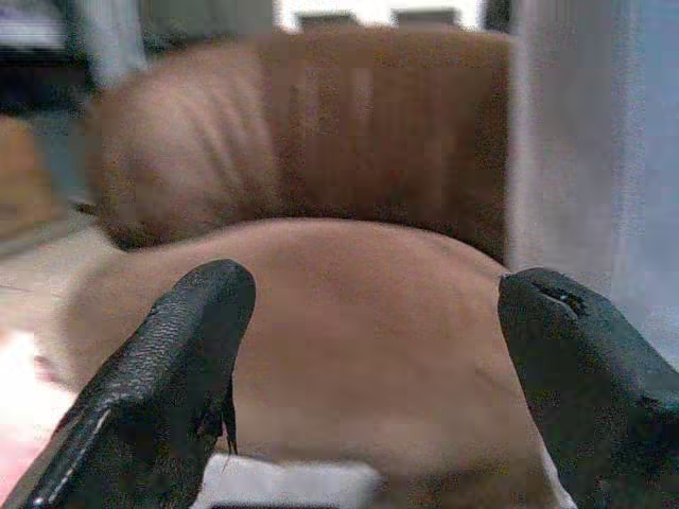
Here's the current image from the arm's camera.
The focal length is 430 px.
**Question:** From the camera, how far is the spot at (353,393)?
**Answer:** roughly 39.2 cm

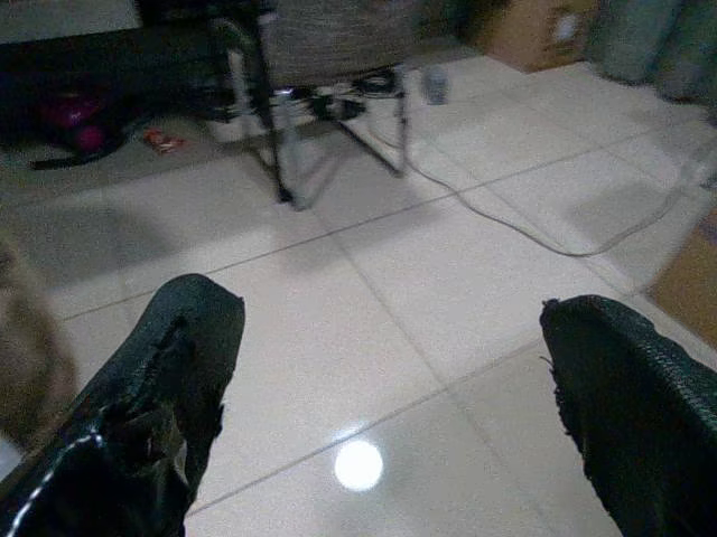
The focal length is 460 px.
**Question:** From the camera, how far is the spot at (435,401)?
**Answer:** roughly 89.9 cm

